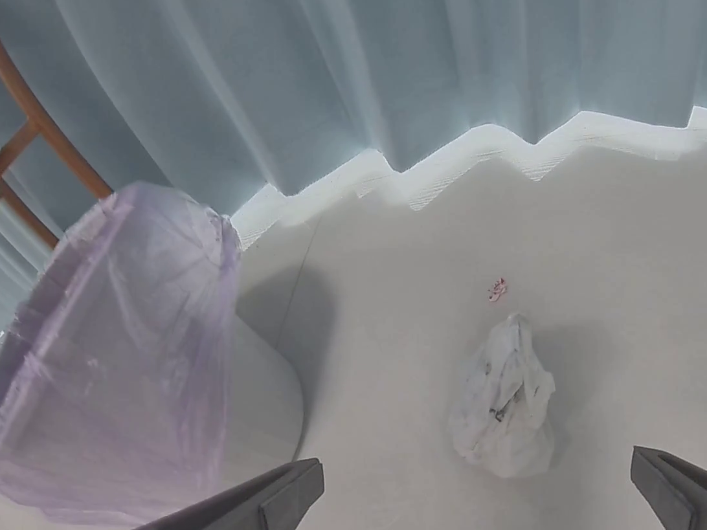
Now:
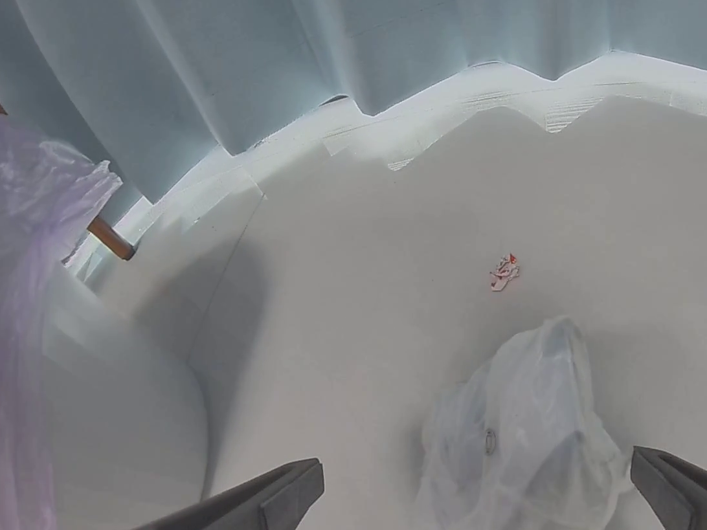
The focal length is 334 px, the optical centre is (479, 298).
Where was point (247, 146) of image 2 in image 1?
[299, 190]
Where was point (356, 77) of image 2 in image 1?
[386, 141]
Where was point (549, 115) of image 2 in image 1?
[533, 167]
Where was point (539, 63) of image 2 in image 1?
[523, 129]
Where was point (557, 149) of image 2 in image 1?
[535, 200]
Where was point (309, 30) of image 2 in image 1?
[346, 100]
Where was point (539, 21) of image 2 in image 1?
[523, 99]
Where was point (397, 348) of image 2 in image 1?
[433, 337]
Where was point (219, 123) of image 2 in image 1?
[275, 172]
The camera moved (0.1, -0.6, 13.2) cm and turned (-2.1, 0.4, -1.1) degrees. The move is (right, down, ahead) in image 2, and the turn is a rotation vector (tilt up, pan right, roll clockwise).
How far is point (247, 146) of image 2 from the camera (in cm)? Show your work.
In image 1: (299, 190)
Lens distortion: too large to triangulate
Depth by eye ≈ 36.1 cm
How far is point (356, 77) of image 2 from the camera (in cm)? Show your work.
In image 1: (386, 141)
Lens distortion: too large to triangulate
Depth by eye ≈ 30.6 cm
